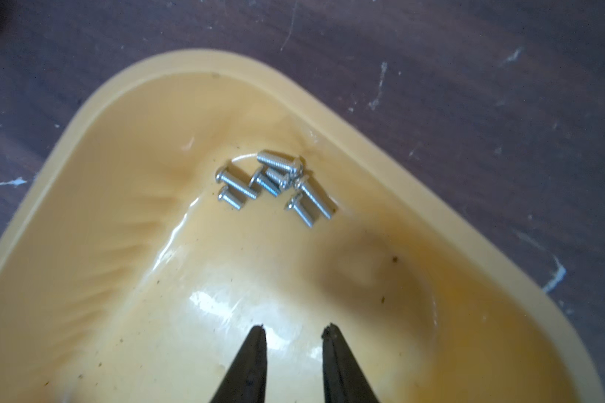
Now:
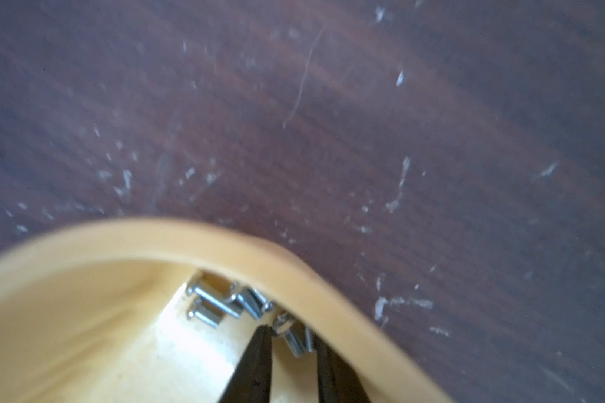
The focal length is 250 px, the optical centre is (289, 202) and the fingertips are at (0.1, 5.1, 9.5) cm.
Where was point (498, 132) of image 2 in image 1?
[464, 28]
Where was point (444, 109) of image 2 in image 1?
[415, 15]
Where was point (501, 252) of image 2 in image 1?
[472, 133]
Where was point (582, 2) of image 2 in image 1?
out of view
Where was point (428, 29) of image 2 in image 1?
out of view
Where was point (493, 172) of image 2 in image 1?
[462, 64]
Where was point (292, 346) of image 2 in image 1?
[304, 217]
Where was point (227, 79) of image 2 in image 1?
[235, 19]
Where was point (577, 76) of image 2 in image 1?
out of view
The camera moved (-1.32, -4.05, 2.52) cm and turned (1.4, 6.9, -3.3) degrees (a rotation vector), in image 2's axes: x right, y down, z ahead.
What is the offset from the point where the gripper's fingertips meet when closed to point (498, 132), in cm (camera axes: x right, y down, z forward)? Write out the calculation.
In image 1: (464, 28)
Lens distortion: small, but non-square pixels can throw off triangulation
Depth by eye ~ 9.8 cm
Right of the camera ~ 8.2 cm
Down from the camera ~ -2.6 cm
Offset = (right, down, depth) - fingertips = (8.2, -2.6, 9.8) - (0.1, 5.1, 9.5) = (8.1, -7.7, 0.3) cm
Is that point where the fingertips would close? no
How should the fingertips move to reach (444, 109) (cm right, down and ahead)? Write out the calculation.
In image 1: (415, 15)
Lens distortion: small, but non-square pixels can throw off triangulation
Depth by eye ~ 9.9 cm
Right of the camera ~ 6.2 cm
Down from the camera ~ -3.5 cm
Offset = (right, down, depth) - fingertips = (6.2, -3.5, 9.9) - (0.1, 5.1, 9.5) = (6.1, -8.6, 0.4) cm
Is that point where the fingertips would close? no
